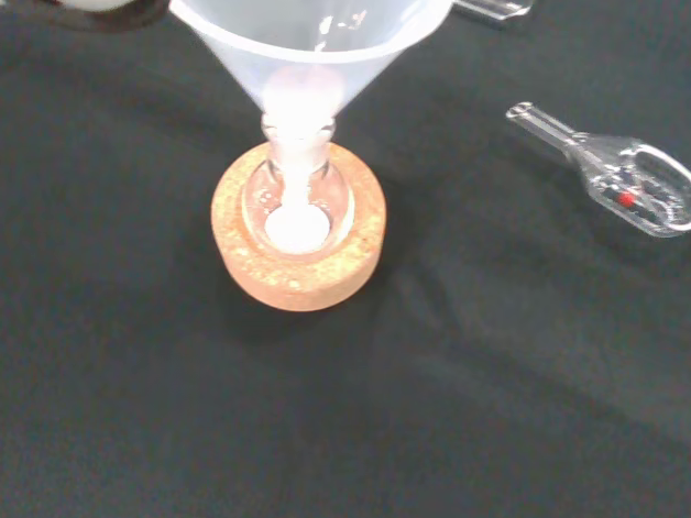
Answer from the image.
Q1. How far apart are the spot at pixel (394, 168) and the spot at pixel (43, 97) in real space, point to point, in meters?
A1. ~0.186 meters.

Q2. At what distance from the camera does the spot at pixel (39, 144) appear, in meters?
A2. ~0.342 meters.

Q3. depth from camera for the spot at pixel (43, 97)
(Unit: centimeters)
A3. ~35.3 centimeters.

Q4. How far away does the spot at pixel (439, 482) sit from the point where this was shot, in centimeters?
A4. ~28.7 centimeters.

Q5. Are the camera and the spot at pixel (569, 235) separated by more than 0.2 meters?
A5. Yes.

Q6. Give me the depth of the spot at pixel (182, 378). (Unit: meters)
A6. ~0.299 meters.

